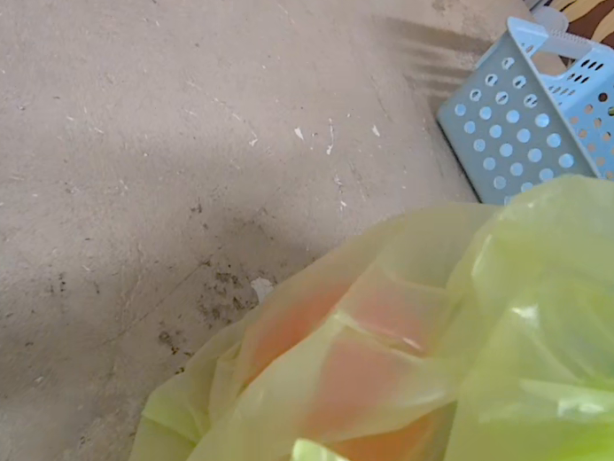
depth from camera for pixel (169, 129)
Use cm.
roughly 29.7 cm
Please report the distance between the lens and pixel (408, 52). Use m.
roughly 0.490 m
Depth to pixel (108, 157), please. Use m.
roughly 0.267 m
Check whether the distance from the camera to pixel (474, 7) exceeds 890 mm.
no
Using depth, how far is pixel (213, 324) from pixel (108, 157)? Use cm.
roughly 8.5 cm
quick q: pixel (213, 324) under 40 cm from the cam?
yes
